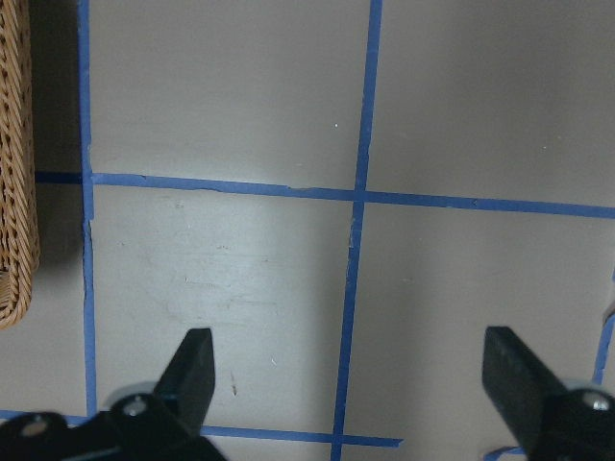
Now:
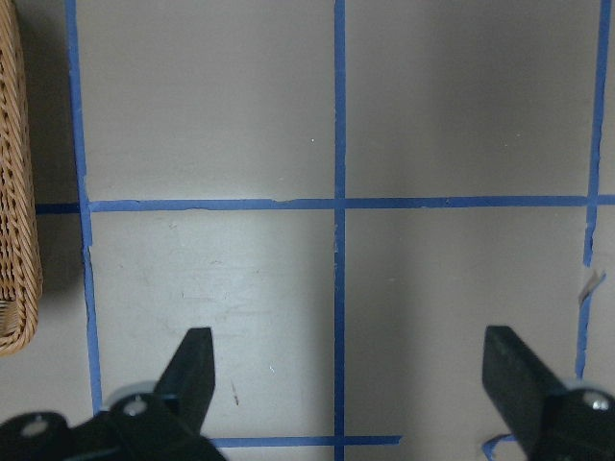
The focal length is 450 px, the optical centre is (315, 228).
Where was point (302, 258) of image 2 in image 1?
[314, 250]
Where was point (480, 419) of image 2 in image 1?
[485, 429]
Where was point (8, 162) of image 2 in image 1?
[5, 127]
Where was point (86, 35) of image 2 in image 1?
out of view
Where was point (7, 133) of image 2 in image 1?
[6, 94]
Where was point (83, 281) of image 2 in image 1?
[81, 256]
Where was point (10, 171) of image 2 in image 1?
[7, 136]
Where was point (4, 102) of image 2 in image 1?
[4, 59]
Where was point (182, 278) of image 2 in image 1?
[186, 261]
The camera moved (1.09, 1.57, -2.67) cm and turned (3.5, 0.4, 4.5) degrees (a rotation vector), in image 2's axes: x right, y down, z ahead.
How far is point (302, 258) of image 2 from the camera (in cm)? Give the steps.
Match in image 1: (314, 250)
Lens distortion: small
With the camera's turn undone = (314, 250) rotated by (-3.5, -0.4, -4.5) degrees = (314, 278)
Parallax in y = 278 − 258 = 20 px
Pixels from centre = 278 − 228 = 50 px
Depth = (focal length × move down − pixels from centre × move ahead) / parallax = (450 × 1.57 − 50 × (-2.67)) / 20 = (706.5 − (-133.5)) / 20 = 840 / 20 = 42.0 cm
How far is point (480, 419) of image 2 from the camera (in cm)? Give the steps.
Match in image 1: (485, 429)
Lens distortion: small
With the camera's turn undone = (485, 429) rotated by (-3.5, -0.4, -4.5) degrees = (503, 448)
Parallax in y = 448 − 419 = 29 px
Pixels from centre = 448 − 228 = 220 px
Depth = (focal length × move down − pixels from centre × move ahead) / parallax = (450 × 1.57 − 220 × (-2.67)) / 29 = (706.5 − (-587.4)) / 29 = 1293.9 / 29 = 44.6 cm
